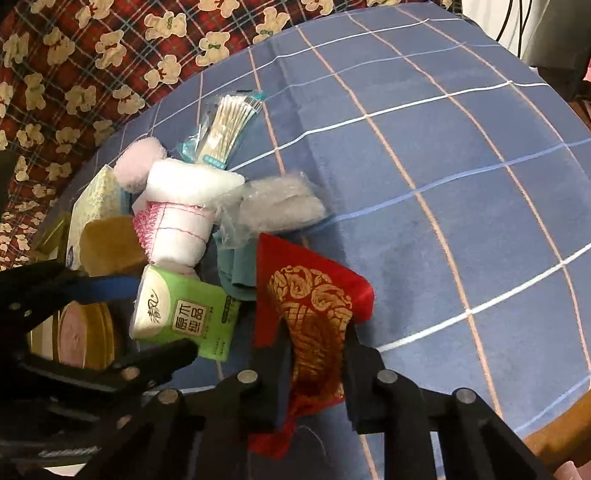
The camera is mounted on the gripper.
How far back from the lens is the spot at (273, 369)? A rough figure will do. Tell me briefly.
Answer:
Around 3 inches.
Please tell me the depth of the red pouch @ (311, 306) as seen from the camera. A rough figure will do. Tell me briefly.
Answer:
It's about 4 inches away.
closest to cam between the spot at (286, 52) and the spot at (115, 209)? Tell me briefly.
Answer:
That would be the spot at (115, 209).
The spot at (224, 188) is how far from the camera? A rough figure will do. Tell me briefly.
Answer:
Depth: 8 inches.
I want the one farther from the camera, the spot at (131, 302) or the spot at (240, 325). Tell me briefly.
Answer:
Looks like the spot at (131, 302).
